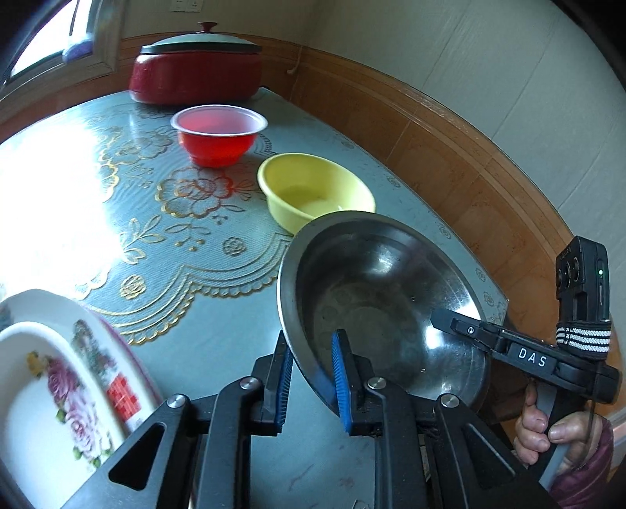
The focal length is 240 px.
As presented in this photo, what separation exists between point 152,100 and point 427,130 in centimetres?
100.2

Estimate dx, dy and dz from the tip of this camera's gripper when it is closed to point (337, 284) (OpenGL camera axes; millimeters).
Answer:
(18, 27, -38)

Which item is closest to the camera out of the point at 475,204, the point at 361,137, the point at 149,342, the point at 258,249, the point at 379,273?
the point at 149,342

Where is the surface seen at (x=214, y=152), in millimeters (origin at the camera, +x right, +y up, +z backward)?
(-107, 132, -225)

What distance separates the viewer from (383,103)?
90.7 cm

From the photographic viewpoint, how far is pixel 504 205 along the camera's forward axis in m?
0.69

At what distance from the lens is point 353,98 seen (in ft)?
3.29

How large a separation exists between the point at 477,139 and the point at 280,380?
105.5cm

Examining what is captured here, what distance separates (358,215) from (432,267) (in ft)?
0.24

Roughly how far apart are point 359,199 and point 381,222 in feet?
0.26

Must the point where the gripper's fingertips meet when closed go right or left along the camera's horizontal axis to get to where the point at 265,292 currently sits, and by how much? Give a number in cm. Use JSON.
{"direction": "left", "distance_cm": 3.6}

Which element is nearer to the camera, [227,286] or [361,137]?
[227,286]

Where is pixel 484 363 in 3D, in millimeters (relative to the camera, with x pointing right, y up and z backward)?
(121, -63, -128)

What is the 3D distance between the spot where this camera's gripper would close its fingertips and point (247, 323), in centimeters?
5.7

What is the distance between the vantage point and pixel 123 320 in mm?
131

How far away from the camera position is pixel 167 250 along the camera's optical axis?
0.17 metres

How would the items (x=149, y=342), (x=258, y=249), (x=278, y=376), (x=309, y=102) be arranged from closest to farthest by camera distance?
(x=278, y=376) → (x=149, y=342) → (x=258, y=249) → (x=309, y=102)

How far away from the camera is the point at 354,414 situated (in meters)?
0.07

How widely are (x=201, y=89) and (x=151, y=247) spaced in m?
0.38

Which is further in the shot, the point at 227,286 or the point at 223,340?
the point at 227,286

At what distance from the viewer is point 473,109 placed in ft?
2.05

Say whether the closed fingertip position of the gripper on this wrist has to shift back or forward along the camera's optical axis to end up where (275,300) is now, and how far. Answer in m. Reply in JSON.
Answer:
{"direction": "forward", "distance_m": 0.053}

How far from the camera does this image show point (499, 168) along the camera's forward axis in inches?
25.77

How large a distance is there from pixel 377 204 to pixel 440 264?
0.549ft

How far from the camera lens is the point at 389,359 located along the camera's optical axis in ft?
0.51

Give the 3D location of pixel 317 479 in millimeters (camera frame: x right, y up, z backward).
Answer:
(3, -133, -113)
